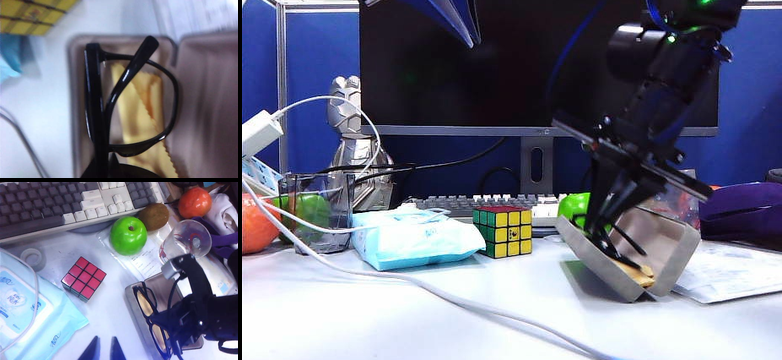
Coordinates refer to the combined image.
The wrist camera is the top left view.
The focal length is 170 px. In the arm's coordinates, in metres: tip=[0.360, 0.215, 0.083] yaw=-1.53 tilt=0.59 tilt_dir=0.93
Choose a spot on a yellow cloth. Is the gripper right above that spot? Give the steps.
Yellow cloth: at (139, 111)
Where the gripper would land: (118, 142)
Gap right in the image ≈ 0.011 m
Gap up in the image ≈ 0.021 m
Image right, in the arm's axes = (cos(yaw), sin(yaw)) = (cos(-1.53), sin(-1.53)) = (0.041, -0.999)
Image up, in the arm's axes = (-sin(yaw), cos(yaw)) = (0.999, 0.041)
Move = gap right × image right + gap up × image up = 0.011 × (0.041, -0.999) + 0.021 × (0.999, 0.041) = (0.021, -0.010) m
Target = tip + move = (0.360, 0.215) + (0.021, -0.010) = (0.381, 0.205) m
Length of the move = √(0.021² + (-0.010)²) = 0.023 m
Lined up (within 0.02 m)? 0.023 ≥ 0.02, so no
